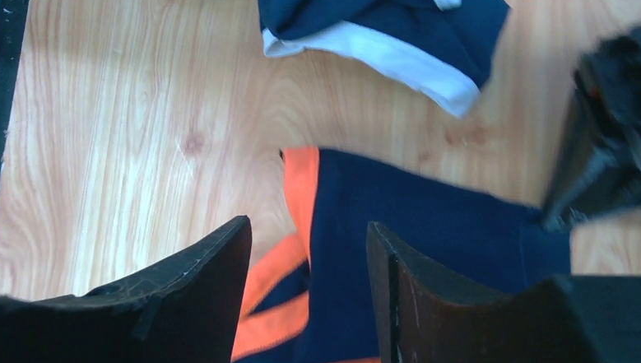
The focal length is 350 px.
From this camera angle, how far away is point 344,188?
0.646 feet

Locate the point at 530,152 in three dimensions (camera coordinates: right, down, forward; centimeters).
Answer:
(13.0, -1.8, 21.7)

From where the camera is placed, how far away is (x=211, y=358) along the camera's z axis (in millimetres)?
92

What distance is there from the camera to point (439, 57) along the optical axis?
0.627 ft

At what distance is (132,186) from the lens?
0.703 feet

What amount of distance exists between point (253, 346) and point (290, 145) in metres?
0.118

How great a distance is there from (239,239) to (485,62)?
0.165m

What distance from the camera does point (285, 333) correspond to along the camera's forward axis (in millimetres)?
197

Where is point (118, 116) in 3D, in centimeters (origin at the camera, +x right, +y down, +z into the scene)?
(-12.5, -4.0, 21.7)

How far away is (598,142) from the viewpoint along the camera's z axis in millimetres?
142

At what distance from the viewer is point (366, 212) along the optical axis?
0.652 feet

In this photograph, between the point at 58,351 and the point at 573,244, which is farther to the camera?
the point at 573,244

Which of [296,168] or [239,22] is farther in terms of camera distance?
[239,22]

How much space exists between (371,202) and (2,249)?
0.733 feet

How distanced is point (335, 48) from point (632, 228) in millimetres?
211

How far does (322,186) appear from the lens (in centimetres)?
19.4

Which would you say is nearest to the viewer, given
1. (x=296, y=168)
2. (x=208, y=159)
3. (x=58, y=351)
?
(x=58, y=351)

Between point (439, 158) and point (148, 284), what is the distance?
0.180 m

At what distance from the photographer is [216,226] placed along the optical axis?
0.699 feet

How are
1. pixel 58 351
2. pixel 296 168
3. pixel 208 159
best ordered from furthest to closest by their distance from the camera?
pixel 208 159
pixel 296 168
pixel 58 351

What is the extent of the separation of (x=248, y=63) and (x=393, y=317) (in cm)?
18.4

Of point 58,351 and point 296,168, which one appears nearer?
point 58,351

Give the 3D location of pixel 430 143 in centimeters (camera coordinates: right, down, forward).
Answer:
(6.8, -2.3, 21.7)
